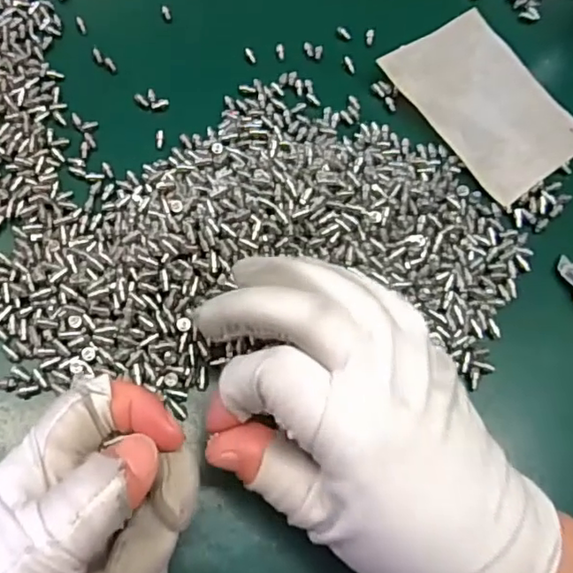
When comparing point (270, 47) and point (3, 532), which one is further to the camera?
point (270, 47)

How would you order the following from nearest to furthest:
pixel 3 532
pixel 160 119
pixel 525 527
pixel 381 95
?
1. pixel 3 532
2. pixel 525 527
3. pixel 160 119
4. pixel 381 95

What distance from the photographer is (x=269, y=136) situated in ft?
1.04

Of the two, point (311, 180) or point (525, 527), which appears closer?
point (525, 527)

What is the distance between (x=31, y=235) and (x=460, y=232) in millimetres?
219

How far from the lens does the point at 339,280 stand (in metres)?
0.23

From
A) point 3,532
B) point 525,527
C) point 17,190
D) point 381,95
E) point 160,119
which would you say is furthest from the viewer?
point 381,95

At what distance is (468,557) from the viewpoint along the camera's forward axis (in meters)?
0.20

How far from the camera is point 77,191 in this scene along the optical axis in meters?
0.29

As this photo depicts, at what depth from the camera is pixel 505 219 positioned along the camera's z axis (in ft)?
1.08

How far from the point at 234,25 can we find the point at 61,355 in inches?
8.85

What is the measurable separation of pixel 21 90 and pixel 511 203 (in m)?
0.28

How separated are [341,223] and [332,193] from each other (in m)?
0.02

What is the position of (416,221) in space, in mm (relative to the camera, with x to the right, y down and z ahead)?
(64, -36, 304)

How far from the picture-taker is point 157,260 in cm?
26.9

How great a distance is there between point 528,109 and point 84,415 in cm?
30.2

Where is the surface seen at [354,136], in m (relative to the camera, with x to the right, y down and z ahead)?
(0.036, -0.088, 0.331)

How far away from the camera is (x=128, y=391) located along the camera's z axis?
21.8 cm

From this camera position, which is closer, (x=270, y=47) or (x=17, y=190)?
(x=17, y=190)

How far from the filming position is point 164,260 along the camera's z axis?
0.884 ft

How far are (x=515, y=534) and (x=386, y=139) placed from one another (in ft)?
0.67

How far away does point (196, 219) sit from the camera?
27.9 centimetres

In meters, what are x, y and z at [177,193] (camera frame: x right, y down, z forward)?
(-0.057, -0.049, 0.287)
